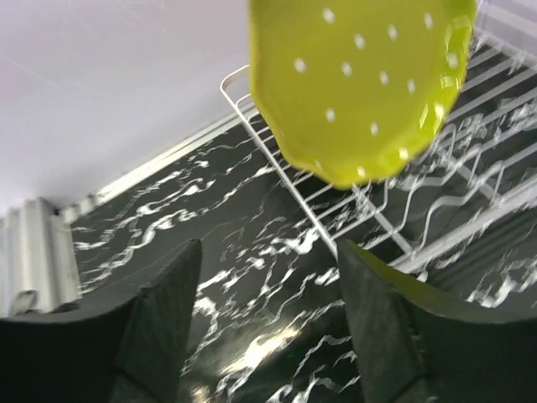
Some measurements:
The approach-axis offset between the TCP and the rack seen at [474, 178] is 18.9 cm.
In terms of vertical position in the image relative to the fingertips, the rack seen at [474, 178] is further up.
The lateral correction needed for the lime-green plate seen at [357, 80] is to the right.
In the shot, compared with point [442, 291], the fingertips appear higher.
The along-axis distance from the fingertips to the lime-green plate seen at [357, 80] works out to 14.7 cm.
